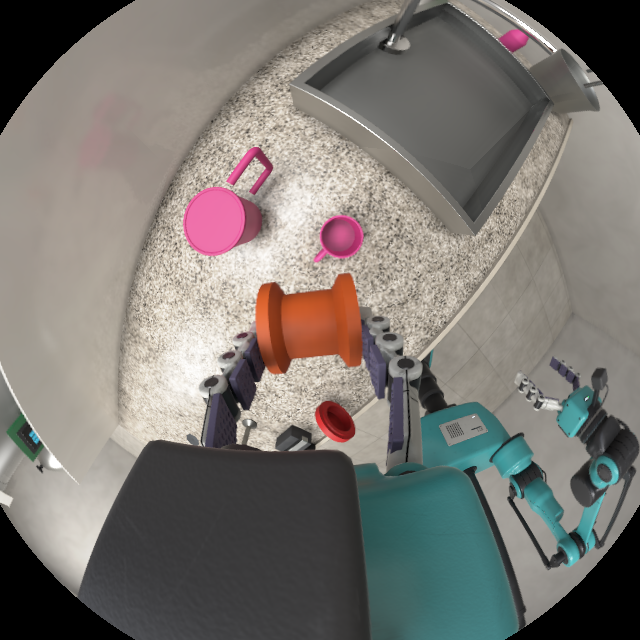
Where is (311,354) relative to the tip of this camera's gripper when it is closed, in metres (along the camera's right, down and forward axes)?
(0.000, 0.011, 0.001)

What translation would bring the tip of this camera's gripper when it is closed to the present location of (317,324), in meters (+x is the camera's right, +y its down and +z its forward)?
(0.004, -0.009, -0.011)

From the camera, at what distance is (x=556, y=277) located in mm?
1356

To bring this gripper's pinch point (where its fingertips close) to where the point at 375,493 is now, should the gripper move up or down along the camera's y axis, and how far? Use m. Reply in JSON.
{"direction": "down", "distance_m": 0.021}

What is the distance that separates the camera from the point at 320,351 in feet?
0.48

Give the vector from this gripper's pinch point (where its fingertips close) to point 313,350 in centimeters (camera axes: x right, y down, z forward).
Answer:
(0.1, 0.8, -0.3)

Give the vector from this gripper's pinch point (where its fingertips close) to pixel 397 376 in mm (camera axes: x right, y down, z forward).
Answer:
(37, 11, -64)

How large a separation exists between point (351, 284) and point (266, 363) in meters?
0.07

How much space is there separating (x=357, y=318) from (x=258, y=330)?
5.9cm

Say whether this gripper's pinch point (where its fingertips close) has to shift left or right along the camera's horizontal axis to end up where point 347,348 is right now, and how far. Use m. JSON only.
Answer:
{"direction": "right", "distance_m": 0.022}

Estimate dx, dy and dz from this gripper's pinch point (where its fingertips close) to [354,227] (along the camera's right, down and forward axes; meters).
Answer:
(0.083, -0.220, 0.318)

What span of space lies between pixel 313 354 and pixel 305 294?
0.135 ft

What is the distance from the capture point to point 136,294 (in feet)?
1.79

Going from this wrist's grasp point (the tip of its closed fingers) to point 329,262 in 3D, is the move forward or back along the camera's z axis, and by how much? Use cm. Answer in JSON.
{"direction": "forward", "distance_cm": 38.1}

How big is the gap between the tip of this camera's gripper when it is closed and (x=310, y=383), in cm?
56.2

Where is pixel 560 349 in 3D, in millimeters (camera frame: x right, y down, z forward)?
(2923, 359, 1543)

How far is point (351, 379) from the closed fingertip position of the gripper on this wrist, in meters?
0.56

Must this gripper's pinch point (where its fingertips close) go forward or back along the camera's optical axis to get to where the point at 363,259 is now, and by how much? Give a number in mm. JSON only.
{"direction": "forward", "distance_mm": 378}

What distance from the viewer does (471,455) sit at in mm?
515

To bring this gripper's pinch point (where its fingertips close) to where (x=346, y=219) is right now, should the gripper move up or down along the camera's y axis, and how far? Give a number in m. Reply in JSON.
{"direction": "up", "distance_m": 0.230}
